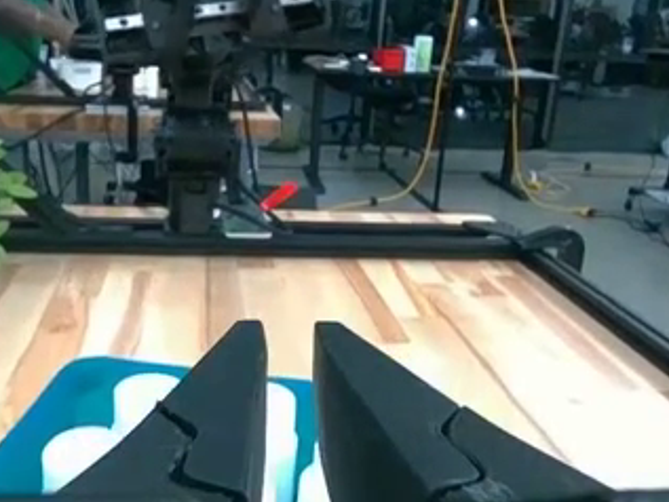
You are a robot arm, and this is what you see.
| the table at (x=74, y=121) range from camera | 1591 mm |
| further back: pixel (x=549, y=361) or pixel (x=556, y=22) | pixel (x=556, y=22) |
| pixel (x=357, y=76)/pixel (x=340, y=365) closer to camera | pixel (x=340, y=365) |
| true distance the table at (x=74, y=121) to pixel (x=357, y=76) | 2269 mm |
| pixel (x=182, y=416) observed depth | 71 mm |
